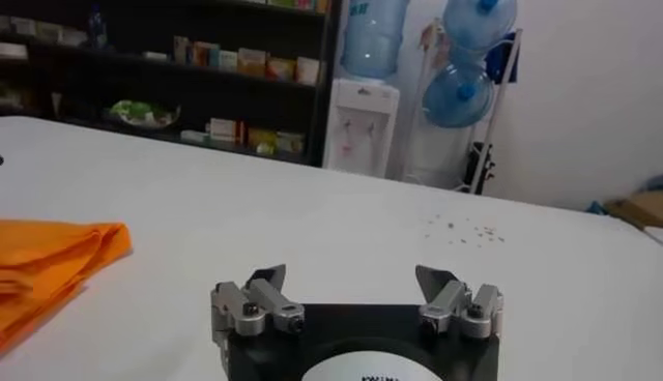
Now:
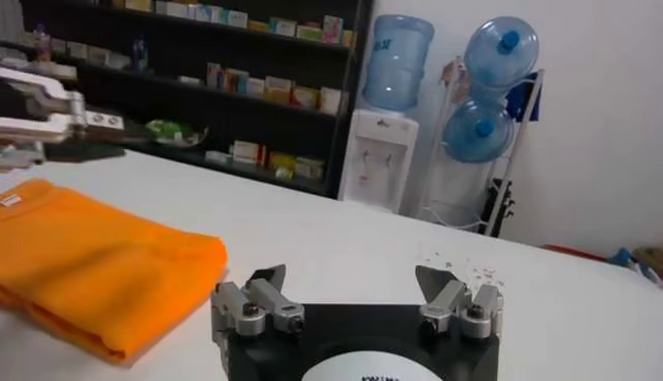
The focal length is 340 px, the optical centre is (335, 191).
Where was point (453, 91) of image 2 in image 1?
[432, 56]
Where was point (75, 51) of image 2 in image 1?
[21, 27]
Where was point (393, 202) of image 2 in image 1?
[377, 170]
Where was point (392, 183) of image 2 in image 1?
[375, 153]
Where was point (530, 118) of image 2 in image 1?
[509, 80]
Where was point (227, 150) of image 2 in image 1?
[203, 129]
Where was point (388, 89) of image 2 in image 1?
[367, 56]
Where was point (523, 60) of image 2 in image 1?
[502, 20]
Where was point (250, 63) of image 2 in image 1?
[220, 35]
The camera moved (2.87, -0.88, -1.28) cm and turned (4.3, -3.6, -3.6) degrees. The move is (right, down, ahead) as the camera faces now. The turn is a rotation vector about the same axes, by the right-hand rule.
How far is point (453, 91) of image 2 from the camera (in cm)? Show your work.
Match in image 1: (432, 56)
Lens distortion: small
With the camera's turn undone = (432, 56) rotated by (-4.3, 3.6, 3.6) degrees = (460, 89)
Disparity in x = 460 - 453 = 7 px, too small to triangulate
Depth by eye ≈ 146.7 cm
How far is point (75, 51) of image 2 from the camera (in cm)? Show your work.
Match in image 1: (21, 27)
Lens distortion: small
With the camera's turn undone = (21, 27) rotated by (-4.3, 3.6, 3.6) degrees = (77, 48)
Disparity in y = 48 - 51 = -3 px, too small to triangulate
Depth by eye ≈ 202.9 cm
